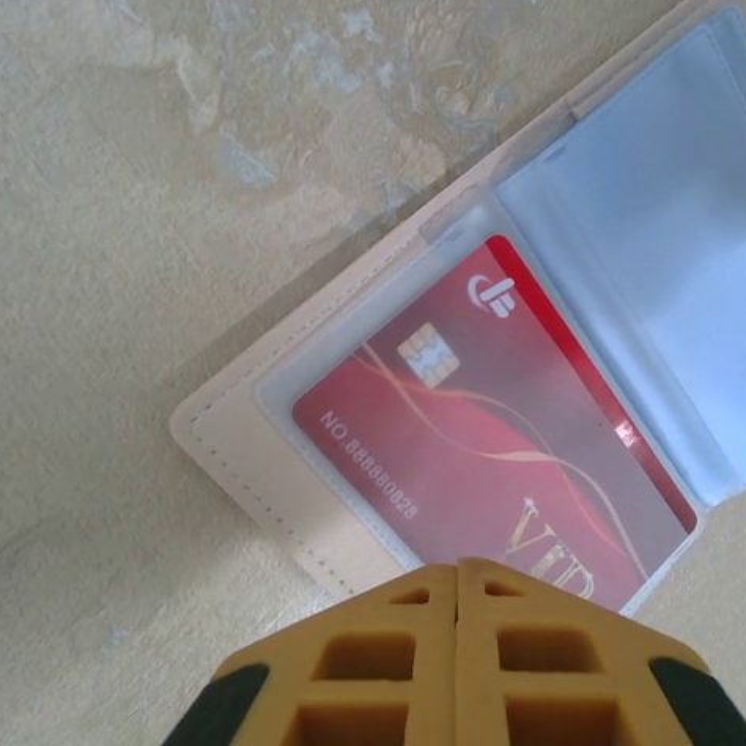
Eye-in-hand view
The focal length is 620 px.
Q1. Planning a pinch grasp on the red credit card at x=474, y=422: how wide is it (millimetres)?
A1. 56 millimetres

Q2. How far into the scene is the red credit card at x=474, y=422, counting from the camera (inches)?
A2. 5.1 inches

